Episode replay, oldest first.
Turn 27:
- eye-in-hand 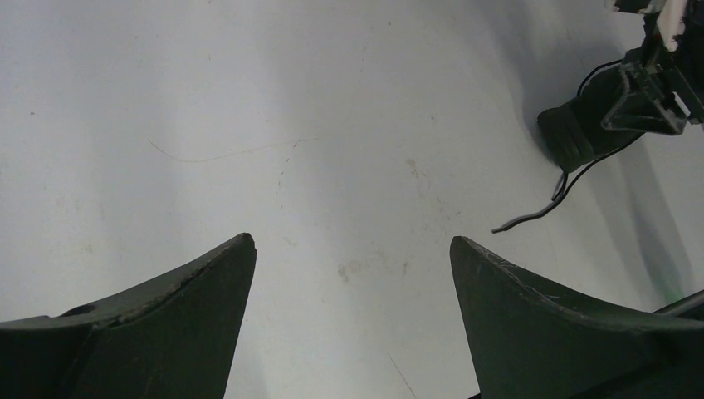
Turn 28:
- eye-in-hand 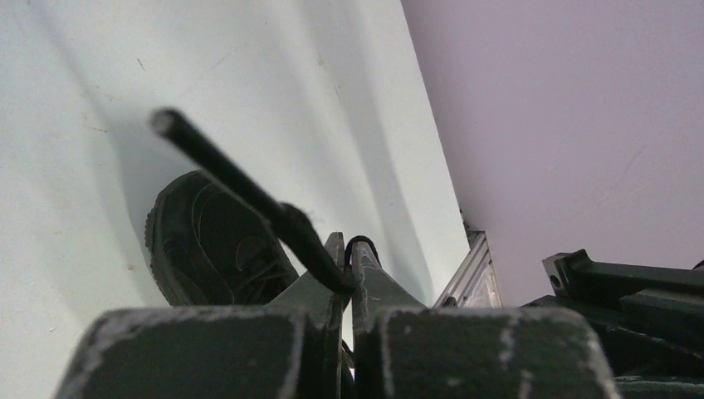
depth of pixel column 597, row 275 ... 14.4 cm
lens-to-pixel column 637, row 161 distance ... 58.9 cm
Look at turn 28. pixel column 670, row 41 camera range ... 50.4 cm
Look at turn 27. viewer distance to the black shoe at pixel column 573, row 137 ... 44.7 cm
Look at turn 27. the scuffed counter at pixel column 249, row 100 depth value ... 37.3 cm
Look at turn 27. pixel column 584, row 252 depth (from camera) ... 48.1 cm
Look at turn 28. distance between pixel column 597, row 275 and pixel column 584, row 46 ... 56.4 cm
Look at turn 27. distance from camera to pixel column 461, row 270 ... 13.2 cm
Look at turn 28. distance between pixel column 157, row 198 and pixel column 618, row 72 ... 65.9 cm
